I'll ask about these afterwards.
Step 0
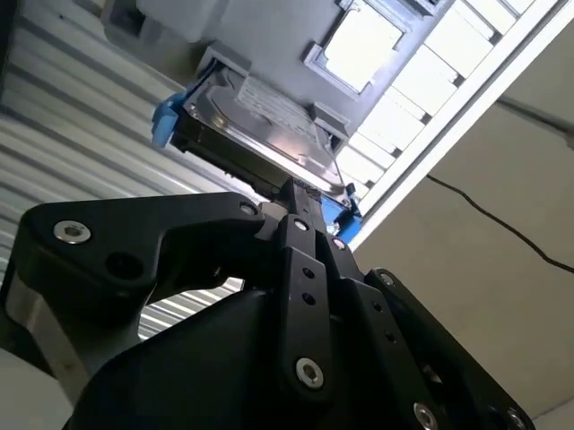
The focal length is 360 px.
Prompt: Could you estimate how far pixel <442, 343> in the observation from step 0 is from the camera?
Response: roughly 9.6 cm

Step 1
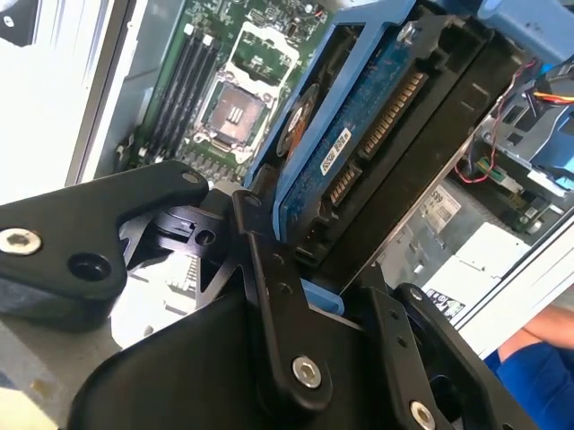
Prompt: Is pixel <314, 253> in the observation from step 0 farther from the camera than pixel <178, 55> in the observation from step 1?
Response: no

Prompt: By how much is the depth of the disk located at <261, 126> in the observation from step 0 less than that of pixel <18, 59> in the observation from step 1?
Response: 21.1 cm

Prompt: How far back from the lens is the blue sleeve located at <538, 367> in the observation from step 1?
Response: roughly 76.1 cm

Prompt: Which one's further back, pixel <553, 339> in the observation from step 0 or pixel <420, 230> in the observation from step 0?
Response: pixel <553, 339> in the observation from step 0

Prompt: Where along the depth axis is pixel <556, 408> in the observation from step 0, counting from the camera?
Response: roughly 209.1 cm

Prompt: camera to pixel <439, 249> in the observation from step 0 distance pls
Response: roughly 136.8 cm

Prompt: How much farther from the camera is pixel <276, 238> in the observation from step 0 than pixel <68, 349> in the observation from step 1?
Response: 5.3 cm

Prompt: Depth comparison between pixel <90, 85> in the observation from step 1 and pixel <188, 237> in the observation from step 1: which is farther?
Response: pixel <90, 85> in the observation from step 1

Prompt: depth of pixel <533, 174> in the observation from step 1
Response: roughly 31.5 cm

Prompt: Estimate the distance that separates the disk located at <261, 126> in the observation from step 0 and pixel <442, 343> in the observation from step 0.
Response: roughly 14.1 cm

